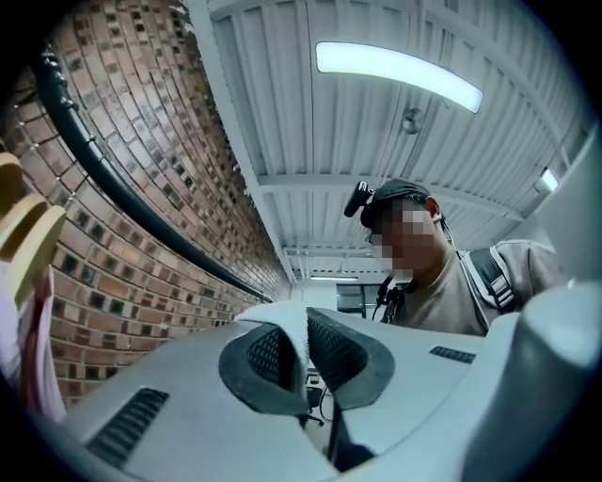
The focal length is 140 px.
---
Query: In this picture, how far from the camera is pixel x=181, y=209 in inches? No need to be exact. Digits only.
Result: 22
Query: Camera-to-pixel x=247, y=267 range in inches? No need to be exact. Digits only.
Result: 51
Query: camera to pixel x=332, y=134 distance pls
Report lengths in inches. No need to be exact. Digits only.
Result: 46
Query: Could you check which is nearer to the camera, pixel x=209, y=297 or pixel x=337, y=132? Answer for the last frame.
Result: pixel x=209, y=297
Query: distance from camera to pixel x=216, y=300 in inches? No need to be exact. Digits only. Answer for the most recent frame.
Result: 32
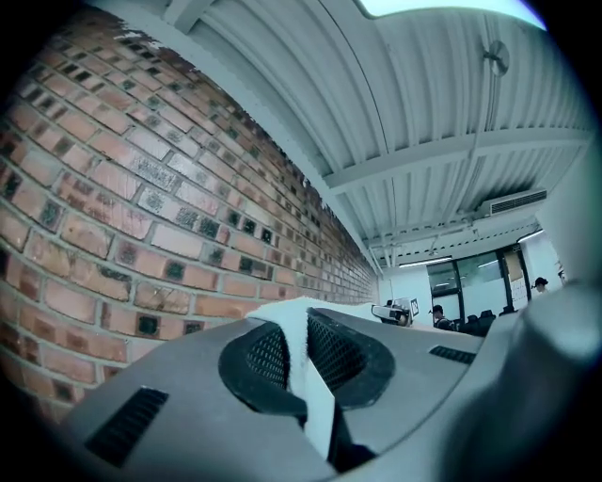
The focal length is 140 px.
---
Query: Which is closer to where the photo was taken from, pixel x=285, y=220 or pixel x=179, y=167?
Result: pixel x=179, y=167
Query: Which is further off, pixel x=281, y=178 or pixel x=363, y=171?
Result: pixel x=363, y=171
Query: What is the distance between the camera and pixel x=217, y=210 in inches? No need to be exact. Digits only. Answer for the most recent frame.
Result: 14
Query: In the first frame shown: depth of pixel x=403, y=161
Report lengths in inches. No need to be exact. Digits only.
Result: 50
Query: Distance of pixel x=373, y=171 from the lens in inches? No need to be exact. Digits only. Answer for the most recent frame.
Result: 43
